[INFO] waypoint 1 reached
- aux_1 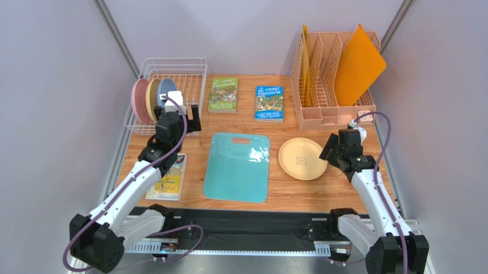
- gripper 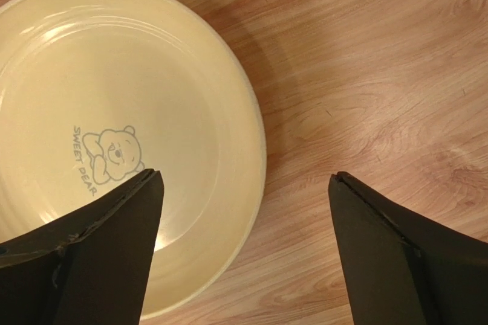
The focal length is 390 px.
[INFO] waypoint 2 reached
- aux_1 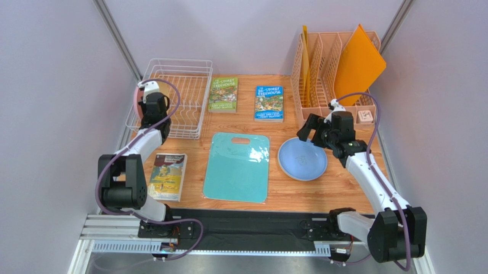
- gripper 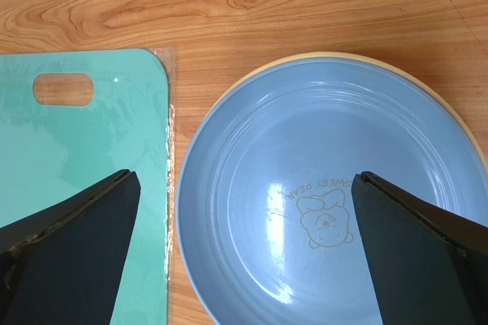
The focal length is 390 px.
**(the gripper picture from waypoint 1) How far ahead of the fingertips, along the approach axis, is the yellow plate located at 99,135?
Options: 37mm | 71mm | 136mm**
71mm

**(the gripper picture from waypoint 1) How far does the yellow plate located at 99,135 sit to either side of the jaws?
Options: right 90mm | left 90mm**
left 90mm

